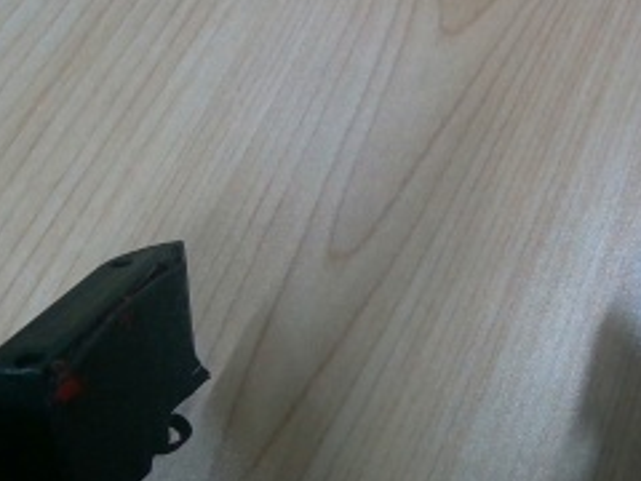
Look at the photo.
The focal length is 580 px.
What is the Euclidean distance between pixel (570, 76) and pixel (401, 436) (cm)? 8.4
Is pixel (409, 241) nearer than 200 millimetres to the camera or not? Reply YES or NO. YES
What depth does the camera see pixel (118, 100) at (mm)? 136
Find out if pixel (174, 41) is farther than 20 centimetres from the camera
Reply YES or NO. NO
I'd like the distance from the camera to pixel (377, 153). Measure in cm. 12.1
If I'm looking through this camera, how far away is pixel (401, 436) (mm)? 100
